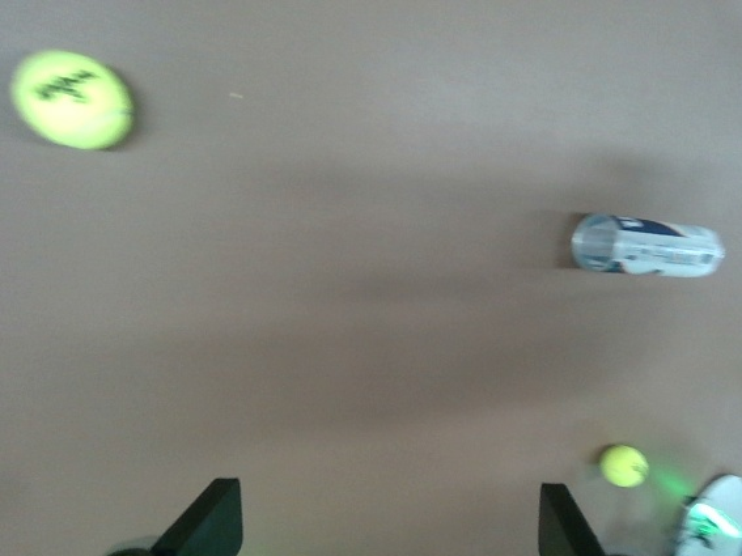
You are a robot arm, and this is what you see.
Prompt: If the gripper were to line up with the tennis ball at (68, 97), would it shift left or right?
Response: The answer is left.

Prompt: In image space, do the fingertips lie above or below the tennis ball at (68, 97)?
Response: In the camera image, the fingertips are below the tennis ball at (68, 97).

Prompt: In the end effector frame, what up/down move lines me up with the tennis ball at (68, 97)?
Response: Moving 20.4 cm up aligns it.

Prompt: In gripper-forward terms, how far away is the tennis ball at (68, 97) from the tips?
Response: About 21.7 cm, forward only.

